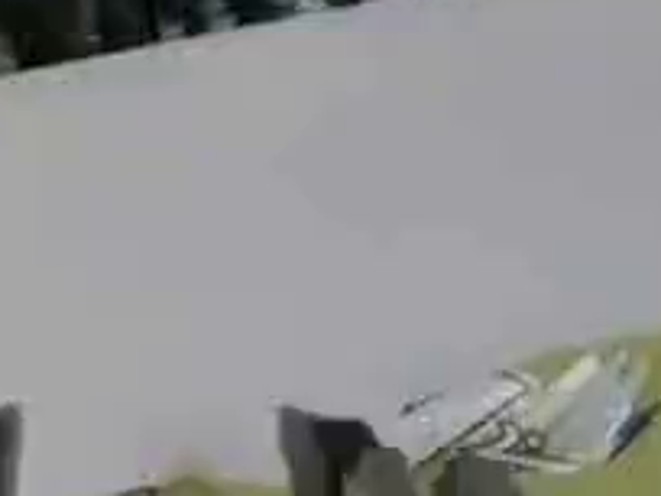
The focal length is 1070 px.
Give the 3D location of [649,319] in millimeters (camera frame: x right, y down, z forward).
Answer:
(100, 22, 382)

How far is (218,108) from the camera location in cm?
52.1

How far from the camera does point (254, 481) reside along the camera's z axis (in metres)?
0.30

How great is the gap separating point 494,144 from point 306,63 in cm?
12.4

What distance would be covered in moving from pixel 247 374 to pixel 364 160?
15.8 centimetres

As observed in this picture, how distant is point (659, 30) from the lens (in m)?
0.61

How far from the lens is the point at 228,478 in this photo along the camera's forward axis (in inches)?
12.01

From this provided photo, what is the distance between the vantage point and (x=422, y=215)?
1.432 feet

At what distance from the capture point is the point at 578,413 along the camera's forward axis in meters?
0.34

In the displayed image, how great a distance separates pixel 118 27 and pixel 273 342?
2.291 feet

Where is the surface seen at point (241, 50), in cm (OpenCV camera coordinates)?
(-4.9, -10.7, 58.1)

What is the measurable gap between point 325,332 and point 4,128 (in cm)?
21.7

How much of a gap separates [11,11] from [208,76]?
74.5 centimetres

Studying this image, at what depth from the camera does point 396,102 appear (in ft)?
1.73

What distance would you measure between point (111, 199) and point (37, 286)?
68 mm

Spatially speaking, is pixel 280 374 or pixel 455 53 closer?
pixel 280 374

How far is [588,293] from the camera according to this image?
39.3 centimetres

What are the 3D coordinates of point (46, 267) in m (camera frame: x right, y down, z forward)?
(-0.107, 0.008, 0.394)

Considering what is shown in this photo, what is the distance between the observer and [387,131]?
0.50 metres
